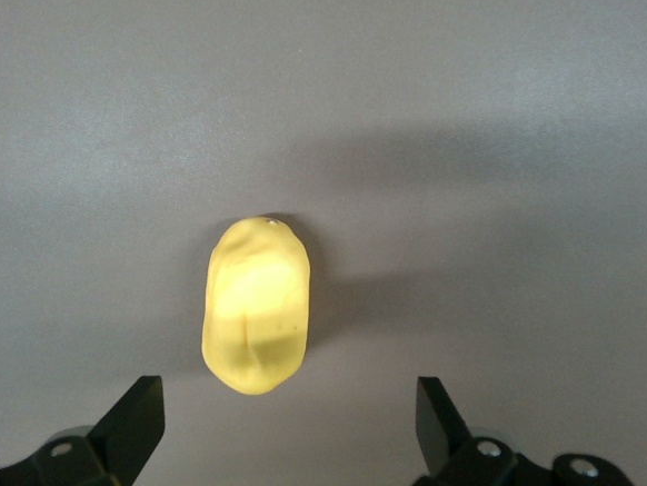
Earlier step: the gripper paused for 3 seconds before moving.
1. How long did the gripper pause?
3 seconds
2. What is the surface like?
Plain, smooth and grey
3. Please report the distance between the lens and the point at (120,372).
24.3 cm
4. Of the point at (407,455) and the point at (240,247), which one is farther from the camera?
the point at (407,455)
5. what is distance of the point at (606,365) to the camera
24.9 cm
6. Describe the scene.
A smooth, yellow, rounded oblong object that looks like a potato rests on a plain grey surface. Two dark gripper fingers with visible screws reach in from the bottom corners. Soft shadows fall across the surface.
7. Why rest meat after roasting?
Resting lets the juices settle back through the meat so it stays moist when carved.
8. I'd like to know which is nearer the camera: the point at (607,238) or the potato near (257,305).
the potato near (257,305)
